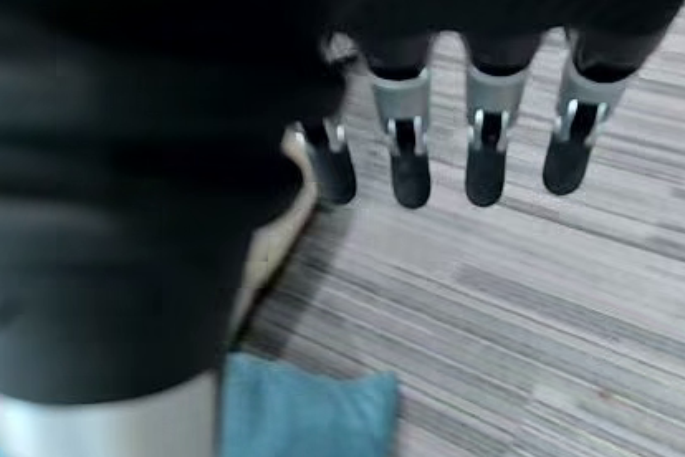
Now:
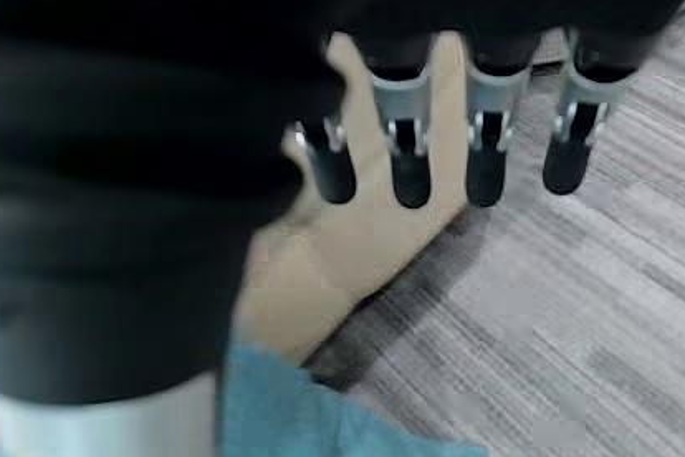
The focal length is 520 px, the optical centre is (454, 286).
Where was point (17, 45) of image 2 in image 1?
on the gripper
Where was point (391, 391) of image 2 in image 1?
[307, 357]
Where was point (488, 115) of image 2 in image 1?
on the gripper
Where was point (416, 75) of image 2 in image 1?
on the gripper
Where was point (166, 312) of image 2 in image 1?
on the gripper
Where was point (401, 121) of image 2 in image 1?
on the gripper
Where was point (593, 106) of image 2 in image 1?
on the gripper
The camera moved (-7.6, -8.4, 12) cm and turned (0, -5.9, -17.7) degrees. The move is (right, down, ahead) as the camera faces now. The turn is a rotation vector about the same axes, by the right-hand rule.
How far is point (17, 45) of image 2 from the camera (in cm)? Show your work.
Same point in image 1: it moves with the camera, so can't triangulate
Depth ≈ 4.4 cm
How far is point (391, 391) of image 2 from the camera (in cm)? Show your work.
Same point in image 1: (307, 357)
Lens distortion: small
Without the rotation = (307, 357) rotated by (0, 5.9, 17.7) degrees = (348, 316)
Disparity in y = 316 - 391 = -75 px
Pixels from centre = 316 - 286 = 30 px
Depth = (focal length * move down - pixels from centre * move ahead) / disparity = (520 * (-8.4) - 30 * 12) / (-75) = (-4368 - 360) / (-75) = -4728 / (-75) = 63.0 cm
